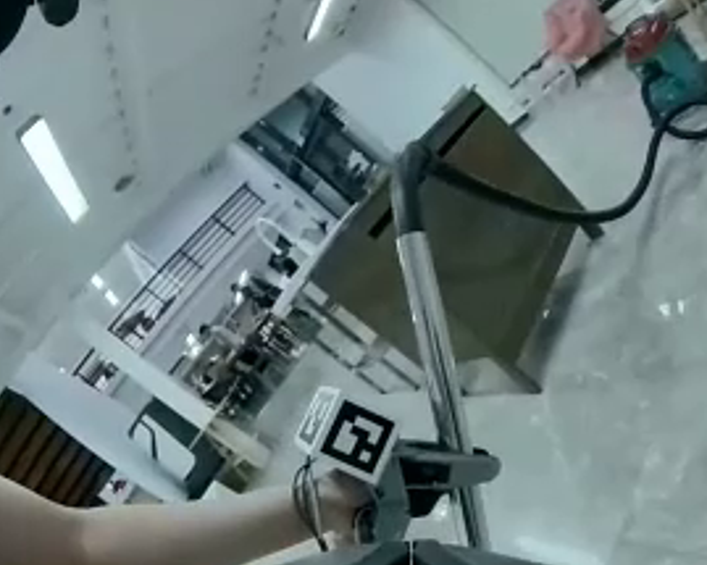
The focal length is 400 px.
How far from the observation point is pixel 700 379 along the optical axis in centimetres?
62.3

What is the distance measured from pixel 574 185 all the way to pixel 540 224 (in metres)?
1.031

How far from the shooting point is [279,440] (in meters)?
3.661

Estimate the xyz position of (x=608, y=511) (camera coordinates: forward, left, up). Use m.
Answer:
(0.597, -0.495, -0.437)

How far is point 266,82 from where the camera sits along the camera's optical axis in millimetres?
4850

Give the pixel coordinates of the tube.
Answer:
(424, 324)

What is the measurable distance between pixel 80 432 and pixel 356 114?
6.366 m

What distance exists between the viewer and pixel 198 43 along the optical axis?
10.719 feet

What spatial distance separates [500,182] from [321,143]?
25.046ft

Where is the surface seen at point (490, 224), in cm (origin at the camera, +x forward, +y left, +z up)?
(117.1, -40.9, 18.4)

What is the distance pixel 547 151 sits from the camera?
298.3 centimetres

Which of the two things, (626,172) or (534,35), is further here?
(534,35)

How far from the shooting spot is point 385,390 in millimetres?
2200

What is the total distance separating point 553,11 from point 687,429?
5070 mm

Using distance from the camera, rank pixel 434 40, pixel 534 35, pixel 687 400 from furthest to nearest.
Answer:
pixel 434 40
pixel 534 35
pixel 687 400

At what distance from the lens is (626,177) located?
5.134 feet

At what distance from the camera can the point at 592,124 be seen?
252.5 centimetres

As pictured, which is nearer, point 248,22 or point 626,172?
point 626,172
